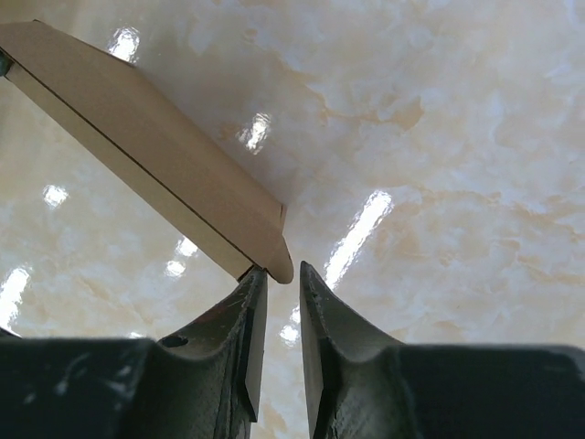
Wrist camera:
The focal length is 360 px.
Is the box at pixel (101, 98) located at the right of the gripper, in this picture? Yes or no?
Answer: no
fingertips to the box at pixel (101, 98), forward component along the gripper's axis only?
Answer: 4.0 centimetres
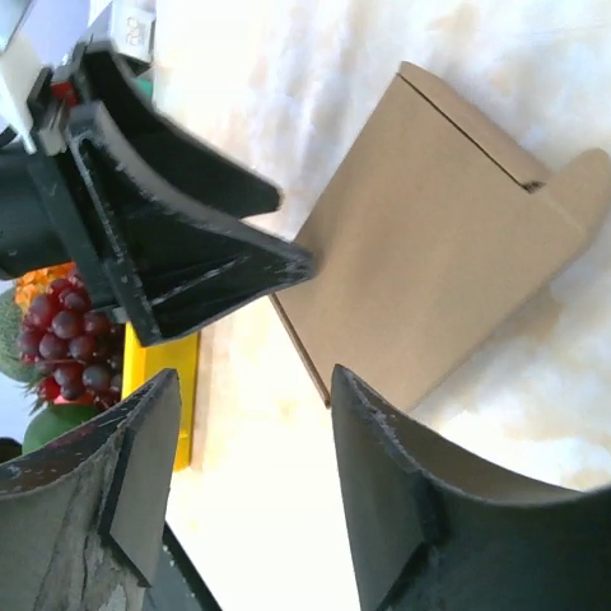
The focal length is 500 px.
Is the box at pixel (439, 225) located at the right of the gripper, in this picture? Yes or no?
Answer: yes
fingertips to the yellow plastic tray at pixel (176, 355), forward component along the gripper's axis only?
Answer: 13.6 centimetres
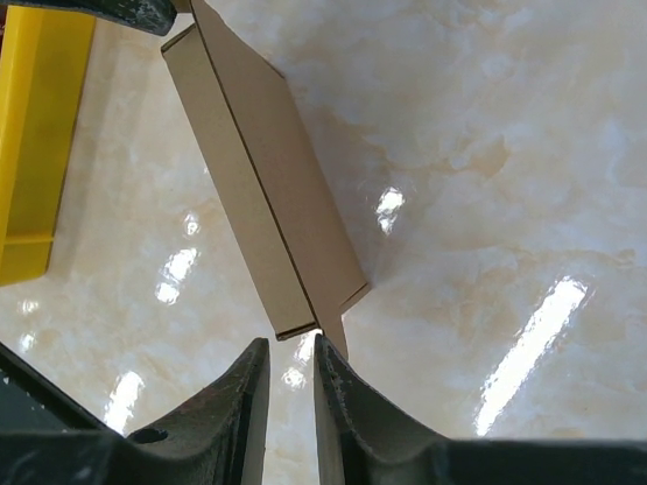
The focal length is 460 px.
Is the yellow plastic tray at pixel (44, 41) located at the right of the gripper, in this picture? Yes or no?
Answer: no
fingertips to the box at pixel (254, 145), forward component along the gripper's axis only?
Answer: 8.1 centimetres
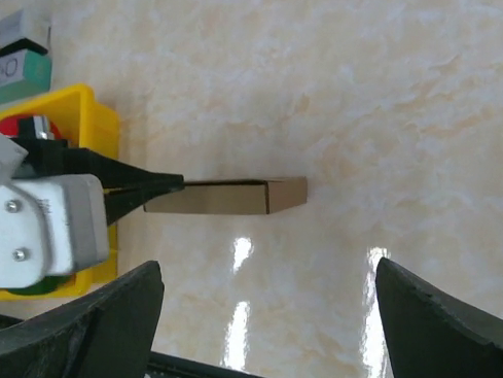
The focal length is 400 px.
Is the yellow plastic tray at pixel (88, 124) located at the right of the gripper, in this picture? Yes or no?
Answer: no
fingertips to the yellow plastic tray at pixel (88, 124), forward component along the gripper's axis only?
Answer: 29.2 centimetres
